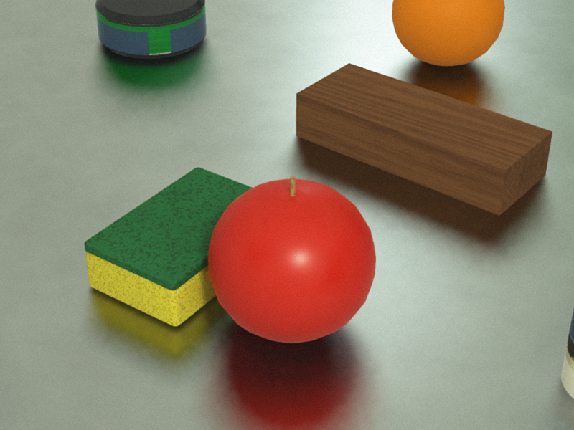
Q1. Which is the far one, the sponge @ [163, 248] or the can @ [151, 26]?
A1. the can

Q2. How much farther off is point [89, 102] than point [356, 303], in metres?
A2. 0.243 m

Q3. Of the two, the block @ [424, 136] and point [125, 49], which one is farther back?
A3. point [125, 49]

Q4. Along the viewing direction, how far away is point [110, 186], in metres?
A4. 0.673 m

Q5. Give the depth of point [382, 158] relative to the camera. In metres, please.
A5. 0.688 m

